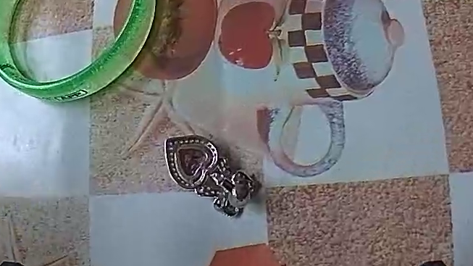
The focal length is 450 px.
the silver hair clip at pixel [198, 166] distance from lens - 15.1cm.
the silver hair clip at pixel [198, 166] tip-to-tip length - 3.5cm.
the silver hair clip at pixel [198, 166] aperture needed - 1.5cm.
